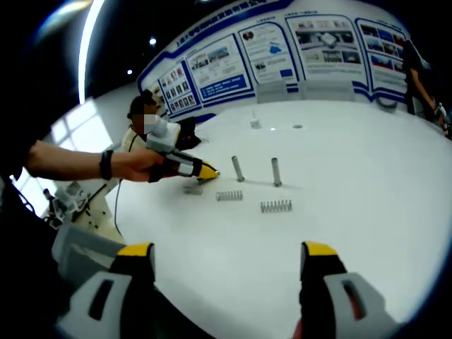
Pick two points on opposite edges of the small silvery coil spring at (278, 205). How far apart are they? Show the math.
Real size ~ 5.0 cm
Endpoints: (260, 207), (291, 205)
Size in pixels = sqrt((291 - 260)**2 + (207 - 205)**2) = 31 px
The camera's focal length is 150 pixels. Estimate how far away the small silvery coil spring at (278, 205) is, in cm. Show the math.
Depth = focal length * real size / size in pixels = 150 * 5.0 / 31 = 24.2 cm
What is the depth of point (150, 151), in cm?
27.8
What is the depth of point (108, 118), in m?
2.92
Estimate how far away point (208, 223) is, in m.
0.25
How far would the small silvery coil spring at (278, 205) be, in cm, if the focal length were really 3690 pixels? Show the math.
Depth = focal length * real size / size in pixels = 3690 * 5.0 / 31 = 595.2 cm
